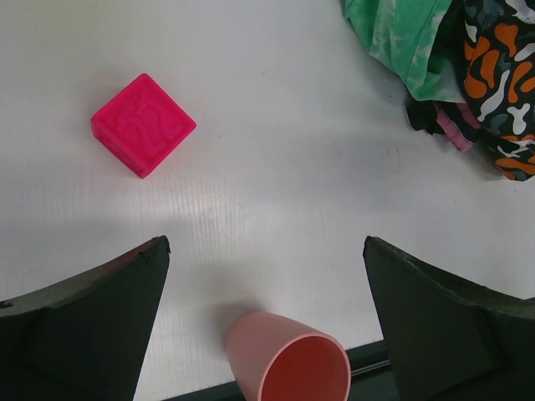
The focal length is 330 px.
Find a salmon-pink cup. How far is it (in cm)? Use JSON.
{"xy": [266, 369], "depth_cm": 21.2}
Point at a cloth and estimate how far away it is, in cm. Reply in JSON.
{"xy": [396, 31], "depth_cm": 33.5}
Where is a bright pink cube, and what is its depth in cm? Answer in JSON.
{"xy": [140, 125], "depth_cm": 22.8}
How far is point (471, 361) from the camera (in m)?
0.071
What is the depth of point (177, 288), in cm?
28.8
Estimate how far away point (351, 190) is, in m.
0.374
